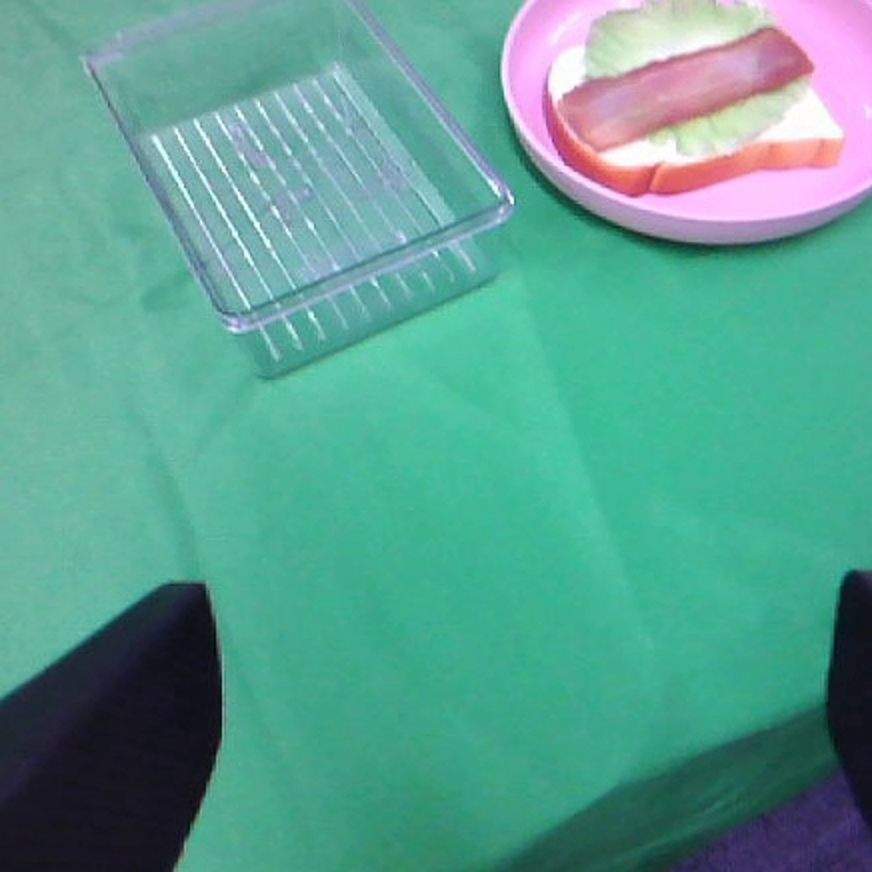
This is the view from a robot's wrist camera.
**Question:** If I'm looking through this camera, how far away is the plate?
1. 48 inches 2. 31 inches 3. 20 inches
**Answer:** 3

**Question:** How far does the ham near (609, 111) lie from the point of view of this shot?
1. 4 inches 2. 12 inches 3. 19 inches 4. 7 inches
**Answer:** 3

